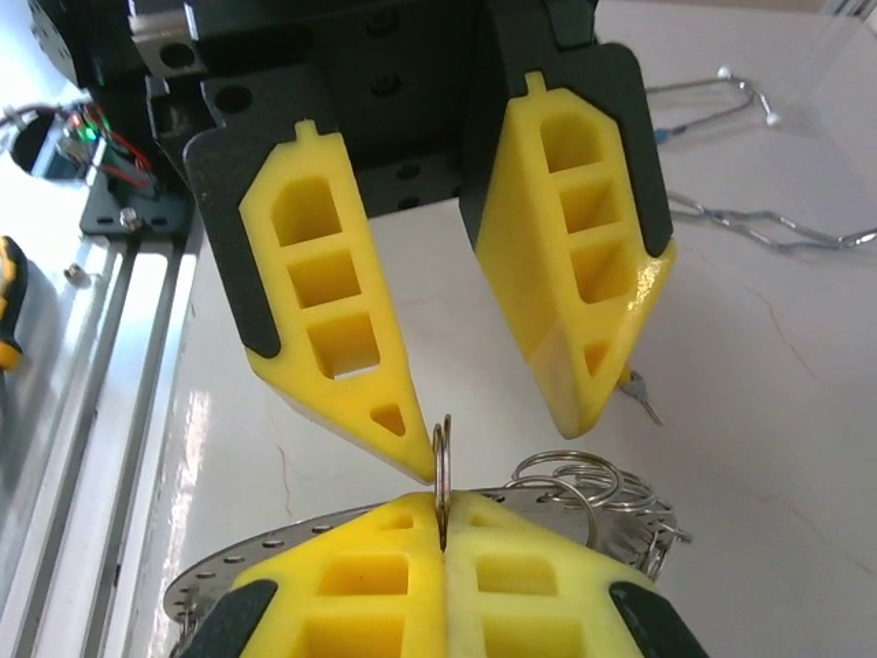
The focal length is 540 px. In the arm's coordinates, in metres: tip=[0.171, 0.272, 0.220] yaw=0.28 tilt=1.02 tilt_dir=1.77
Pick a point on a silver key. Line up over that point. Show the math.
Silver key: pixel (635, 390)
Going straight down, the gripper lands at: (388, 606)
Gap right in the picture: about 0.152 m
Gap up in the picture: about 0.126 m
Picture right, in the arm's axes = (cos(yaw), sin(yaw)) = (cos(0.28), sin(0.28)) = (0.961, 0.276)
Picture up, in the arm's axes = (-sin(yaw), cos(yaw)) = (-0.276, 0.961)
Move = gap right * picture right + gap up * picture up = 0.152 * (0.961, 0.276) + 0.126 * (-0.276, 0.961) = (0.111, 0.163) m
Goal = tip + move = (0.171, 0.272) + (0.111, 0.163) = (0.282, 0.435) m
Length of the move = sqrt(0.111^2 + 0.163^2) = 0.197 m
Lined up before moving (within 0.02 m)? 0.197 >= 0.02, so no
